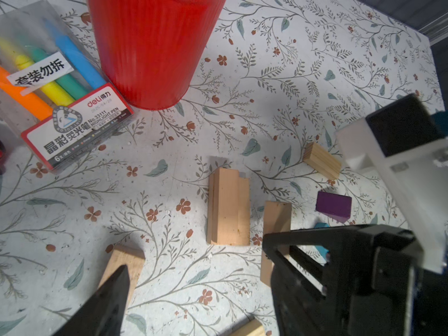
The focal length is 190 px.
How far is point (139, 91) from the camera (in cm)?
19.2
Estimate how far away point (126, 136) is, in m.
0.21
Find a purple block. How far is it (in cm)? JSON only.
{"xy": [333, 203], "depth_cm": 27.5}
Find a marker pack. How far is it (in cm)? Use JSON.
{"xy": [46, 96], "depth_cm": 18.0}
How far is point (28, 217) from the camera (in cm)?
17.2
